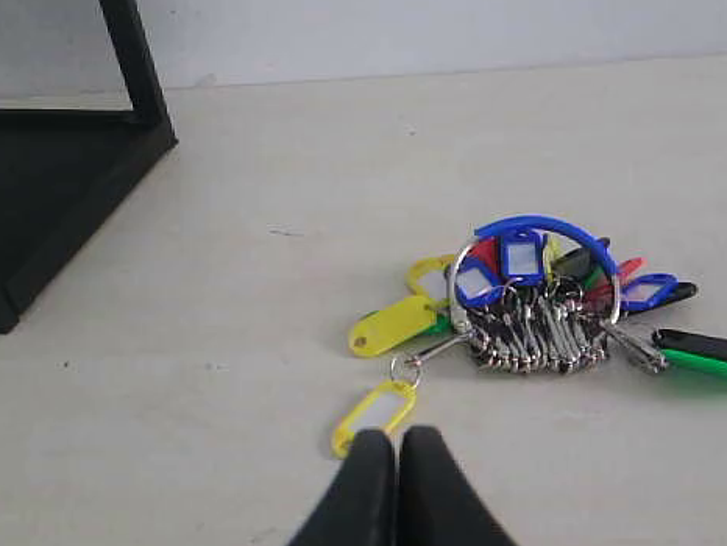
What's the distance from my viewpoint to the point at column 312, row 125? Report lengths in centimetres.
61.2 centimetres.

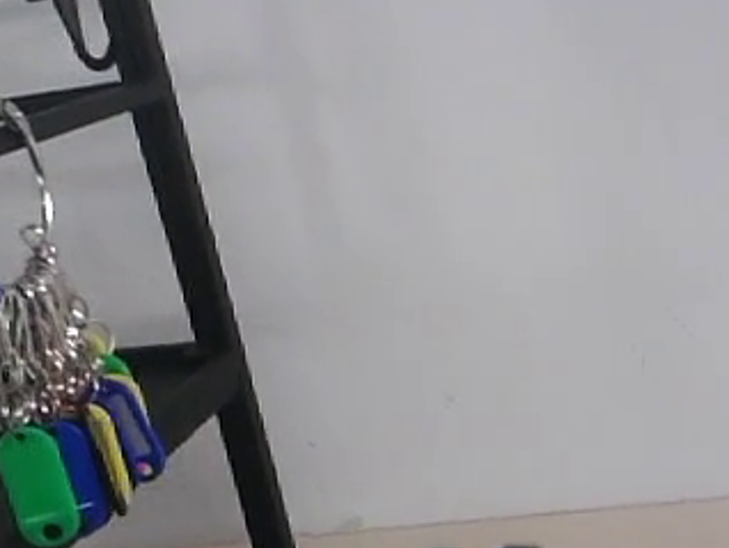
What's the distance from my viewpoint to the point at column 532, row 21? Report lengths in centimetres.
63.5 centimetres.

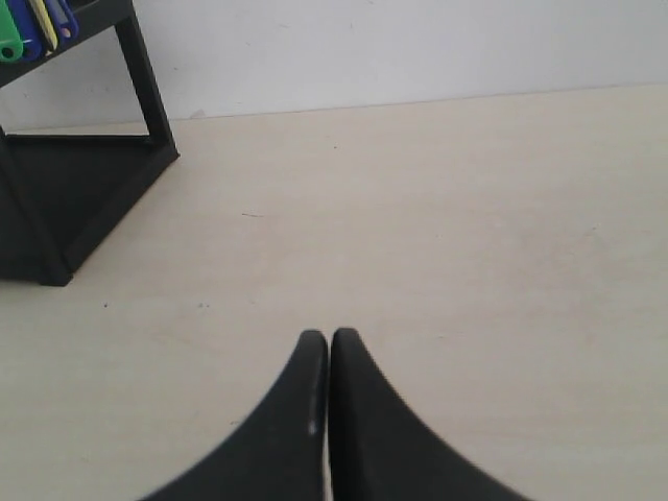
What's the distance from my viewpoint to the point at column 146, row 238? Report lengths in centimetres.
47.6 centimetres.

